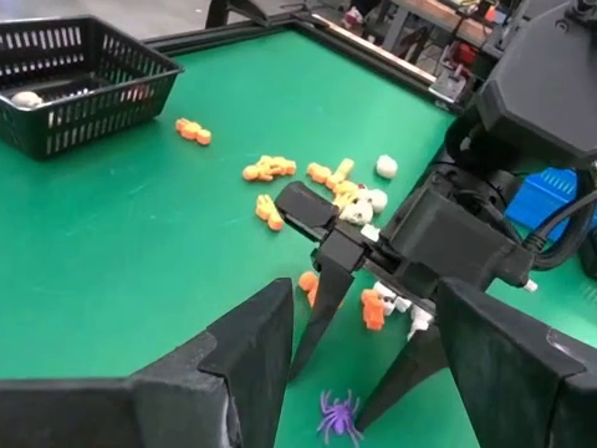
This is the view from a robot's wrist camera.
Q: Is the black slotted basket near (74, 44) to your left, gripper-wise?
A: yes
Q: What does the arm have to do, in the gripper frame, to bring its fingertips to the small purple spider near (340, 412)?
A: 0.3 cm left, 12.1 cm down, 8.1 cm forward
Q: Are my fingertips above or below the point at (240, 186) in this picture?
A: below
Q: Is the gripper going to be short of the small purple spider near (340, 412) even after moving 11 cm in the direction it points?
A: no
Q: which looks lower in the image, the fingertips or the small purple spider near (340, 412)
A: the small purple spider near (340, 412)
